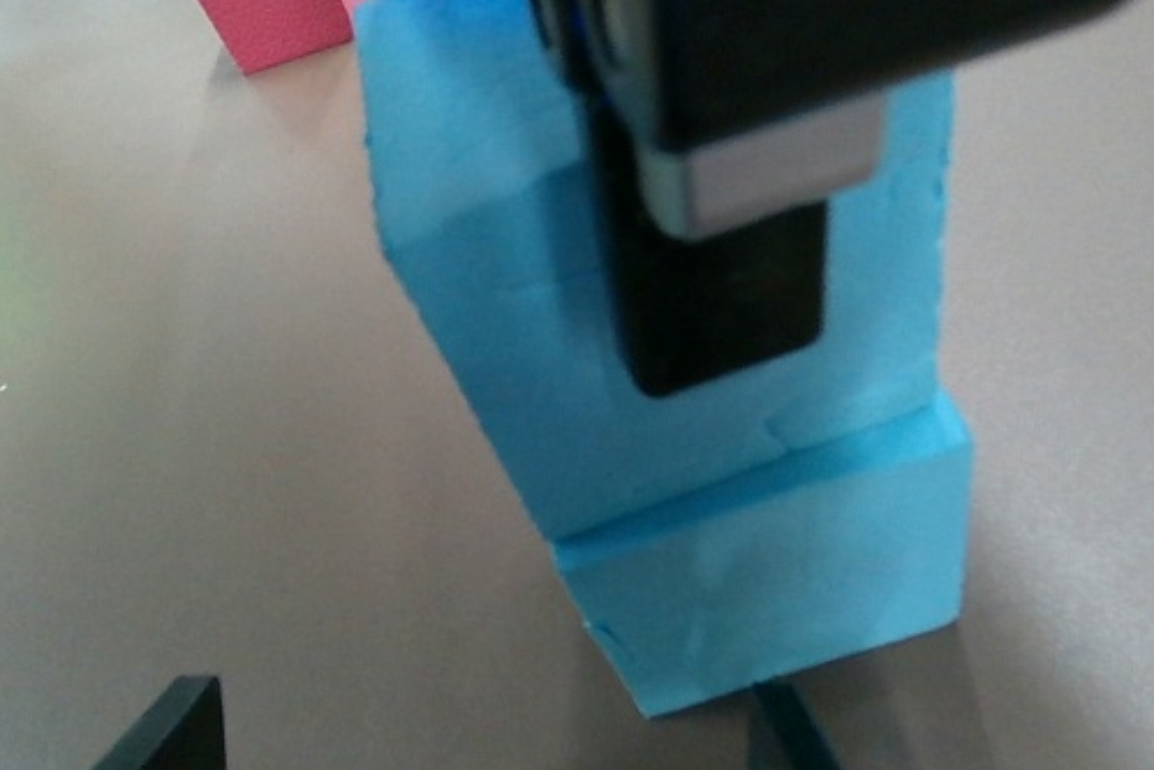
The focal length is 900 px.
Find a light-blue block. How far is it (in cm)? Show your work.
Location: (822, 556)
Edge pixels: (597, 642), (966, 500)
Size in pixels = sqrt((966 - 597)^2 + (642 - 500)^2) = 395 px
True size ≈ 6.3 cm
Distance from the camera = focal length * true size / size in pixels = 900 * 6.3 / 395 = 14.4 cm
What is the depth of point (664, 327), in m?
0.093
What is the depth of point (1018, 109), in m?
0.256
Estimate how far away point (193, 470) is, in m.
0.253
